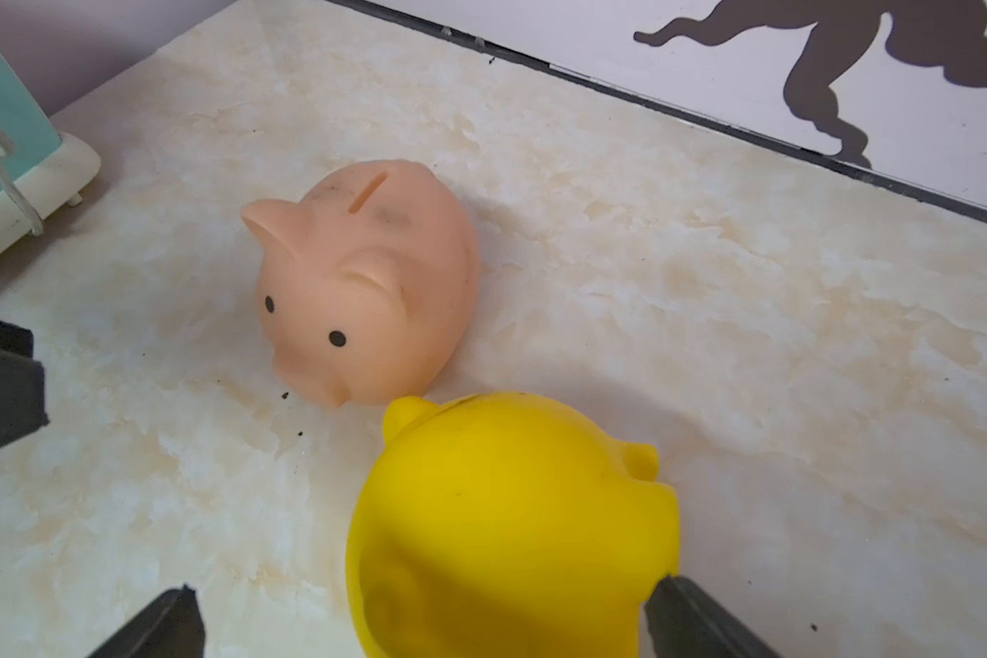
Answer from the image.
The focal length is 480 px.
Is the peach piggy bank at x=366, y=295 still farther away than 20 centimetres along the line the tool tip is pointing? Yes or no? No
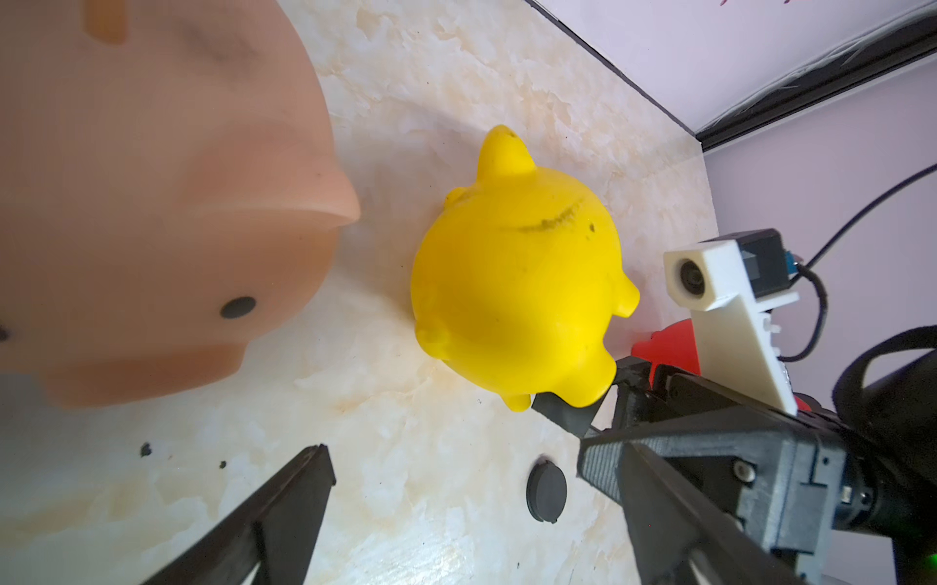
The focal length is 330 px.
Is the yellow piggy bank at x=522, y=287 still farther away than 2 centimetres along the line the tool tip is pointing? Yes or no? Yes
